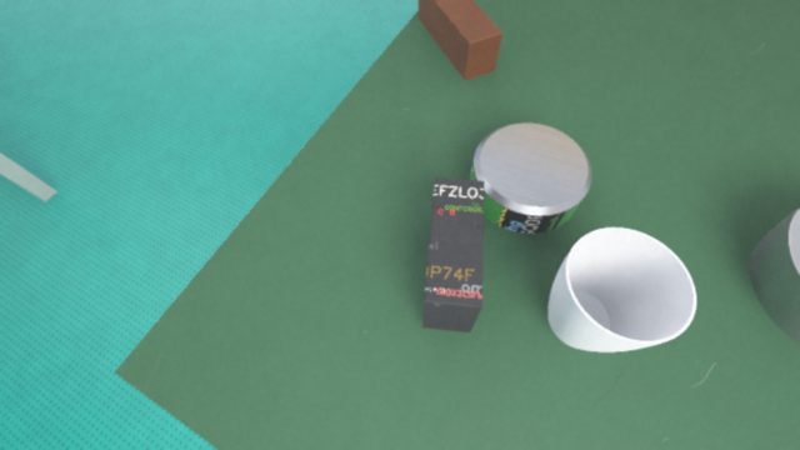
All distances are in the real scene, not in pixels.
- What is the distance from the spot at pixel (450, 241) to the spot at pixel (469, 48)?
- 20.6 cm
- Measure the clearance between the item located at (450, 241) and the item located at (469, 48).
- 15.9 cm
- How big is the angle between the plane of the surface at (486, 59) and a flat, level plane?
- 90 degrees
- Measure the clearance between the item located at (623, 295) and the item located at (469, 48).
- 21.0 cm
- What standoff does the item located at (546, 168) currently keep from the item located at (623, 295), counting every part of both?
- 3.8 cm
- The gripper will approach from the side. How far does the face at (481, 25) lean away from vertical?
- 90 degrees
